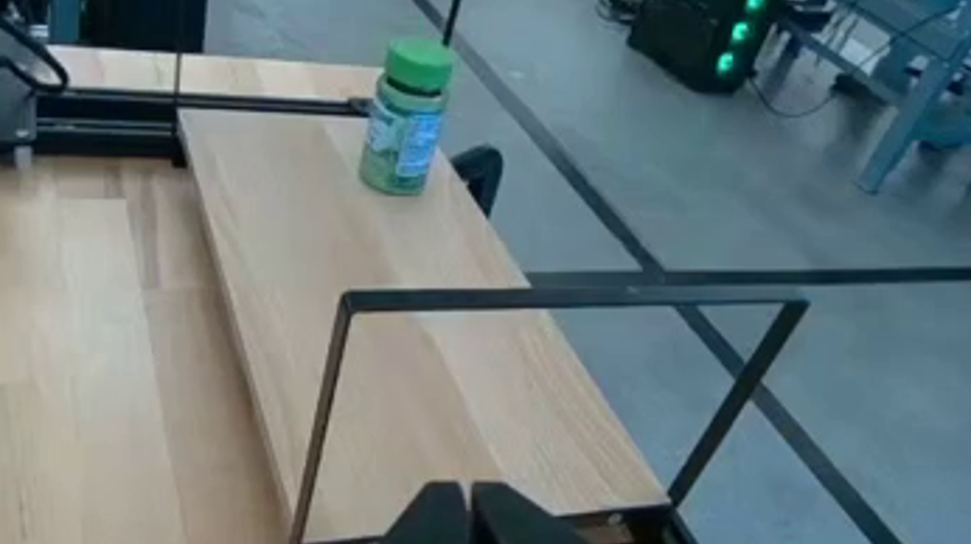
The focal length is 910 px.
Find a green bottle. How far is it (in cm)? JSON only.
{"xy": [405, 119], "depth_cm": 61.5}
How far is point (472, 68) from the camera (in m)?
3.458
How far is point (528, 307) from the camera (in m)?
0.342
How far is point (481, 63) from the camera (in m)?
3.519
